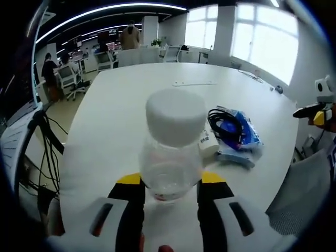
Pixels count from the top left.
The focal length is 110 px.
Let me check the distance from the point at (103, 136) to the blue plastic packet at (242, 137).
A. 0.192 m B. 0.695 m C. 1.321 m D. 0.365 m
D
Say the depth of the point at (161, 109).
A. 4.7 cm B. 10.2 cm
A
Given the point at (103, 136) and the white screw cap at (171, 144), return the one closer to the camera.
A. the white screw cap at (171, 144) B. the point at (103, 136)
A
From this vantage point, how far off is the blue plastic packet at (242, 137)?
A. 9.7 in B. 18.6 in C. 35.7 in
A
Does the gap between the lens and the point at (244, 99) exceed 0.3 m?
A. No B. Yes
B
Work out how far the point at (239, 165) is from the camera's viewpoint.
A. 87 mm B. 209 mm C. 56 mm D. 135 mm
B
